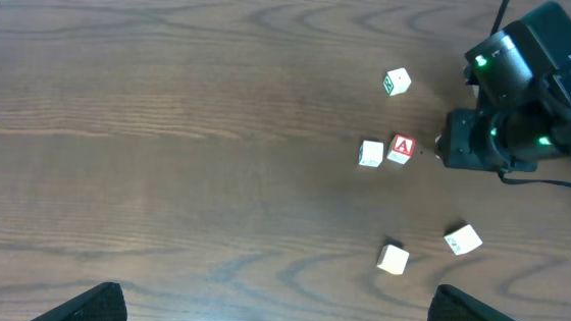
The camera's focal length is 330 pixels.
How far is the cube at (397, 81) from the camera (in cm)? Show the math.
True span ≈ 3.9 cm
Edge pixels: (385, 85), (409, 78)
Span in pixels = √((409 − 385)² + (85 − 78)²) = 25 px
Distance = focal length × true span / span in pixels = 330 × 3.9 / 25 = 51.5 cm
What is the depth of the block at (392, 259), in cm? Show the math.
True span ≈ 3.6 cm
Edge pixels: (380, 254), (405, 265)
Span in pixels = √((405 − 380)² + (265 − 254)²) = 27 px
Distance = focal length × true span / span in pixels = 330 × 3.6 / 27 = 44.0 cm
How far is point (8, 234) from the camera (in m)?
0.50
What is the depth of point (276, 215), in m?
0.50
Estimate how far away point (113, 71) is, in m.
0.59
